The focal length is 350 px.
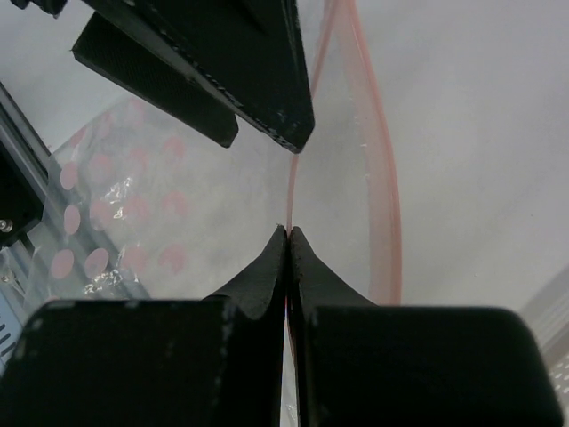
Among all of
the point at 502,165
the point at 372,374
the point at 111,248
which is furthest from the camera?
the point at 111,248

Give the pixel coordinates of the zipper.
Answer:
[291, 191]

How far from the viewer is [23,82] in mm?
365

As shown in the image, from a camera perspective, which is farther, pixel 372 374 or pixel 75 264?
pixel 75 264

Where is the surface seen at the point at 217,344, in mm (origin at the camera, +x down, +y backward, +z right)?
(16, -39, -8)

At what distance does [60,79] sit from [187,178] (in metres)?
0.19

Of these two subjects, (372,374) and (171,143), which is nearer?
(372,374)

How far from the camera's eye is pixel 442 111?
0.26 meters

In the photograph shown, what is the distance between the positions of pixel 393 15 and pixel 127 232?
0.29 metres

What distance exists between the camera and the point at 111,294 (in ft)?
1.05

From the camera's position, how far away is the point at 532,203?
237 mm

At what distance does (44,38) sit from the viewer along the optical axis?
371 mm

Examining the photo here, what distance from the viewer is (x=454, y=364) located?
3.8 cm

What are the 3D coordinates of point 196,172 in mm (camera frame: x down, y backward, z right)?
(-26, -305, -83)

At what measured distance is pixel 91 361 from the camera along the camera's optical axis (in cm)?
3.9

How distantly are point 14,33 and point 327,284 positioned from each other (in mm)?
471

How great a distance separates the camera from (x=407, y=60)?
0.875ft

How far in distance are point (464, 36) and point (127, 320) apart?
29.4 cm
